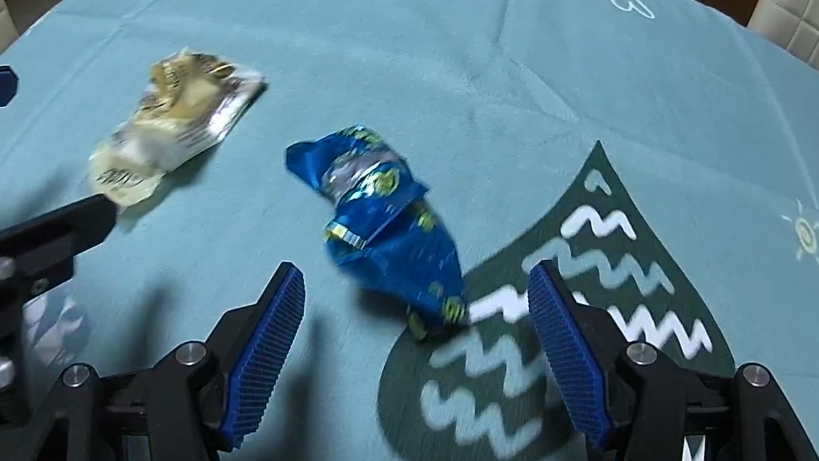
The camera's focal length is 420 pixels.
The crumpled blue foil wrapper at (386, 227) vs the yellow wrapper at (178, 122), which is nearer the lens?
That would be the crumpled blue foil wrapper.

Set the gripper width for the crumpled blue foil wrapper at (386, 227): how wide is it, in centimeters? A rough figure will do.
Probably around 3 centimeters.

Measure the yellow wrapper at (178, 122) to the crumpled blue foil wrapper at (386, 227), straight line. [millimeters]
Looks like 102 millimeters.

